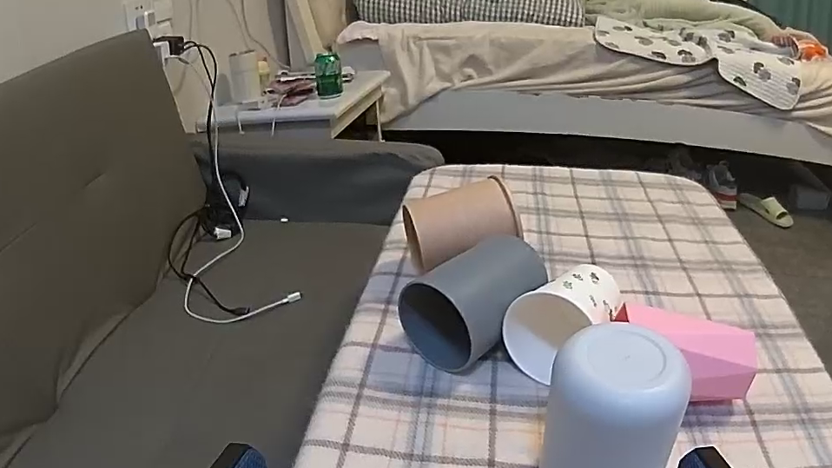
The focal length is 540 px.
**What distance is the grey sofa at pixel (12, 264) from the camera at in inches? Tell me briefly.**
I'd say 21.5 in.

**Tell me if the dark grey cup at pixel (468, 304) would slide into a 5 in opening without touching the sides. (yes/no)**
yes

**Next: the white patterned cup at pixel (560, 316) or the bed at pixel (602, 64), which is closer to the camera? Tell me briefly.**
The white patterned cup is the nearer one.

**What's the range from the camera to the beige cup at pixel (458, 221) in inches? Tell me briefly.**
It's roughly 17.4 in from the lens.

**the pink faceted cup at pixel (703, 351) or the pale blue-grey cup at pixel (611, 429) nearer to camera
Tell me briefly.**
The pale blue-grey cup is closer to the camera.

